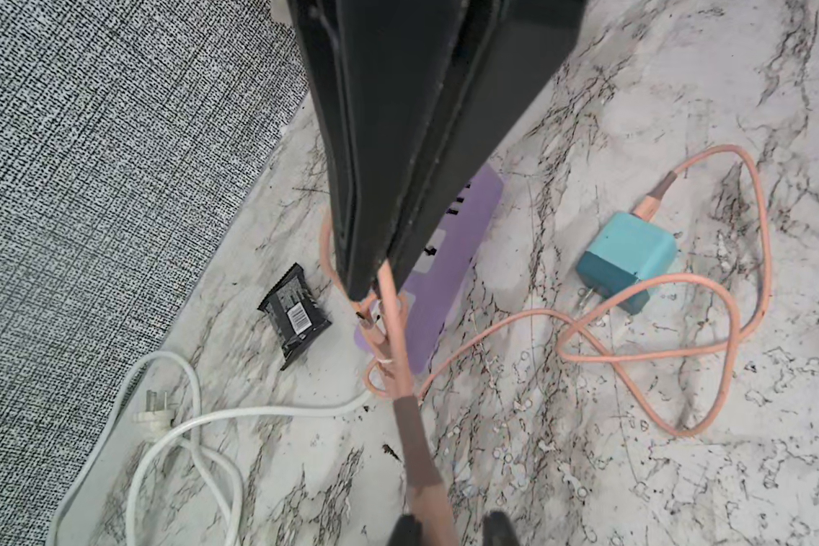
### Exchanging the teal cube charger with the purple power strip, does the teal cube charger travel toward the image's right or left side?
left

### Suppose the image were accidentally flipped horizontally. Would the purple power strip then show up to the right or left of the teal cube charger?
right

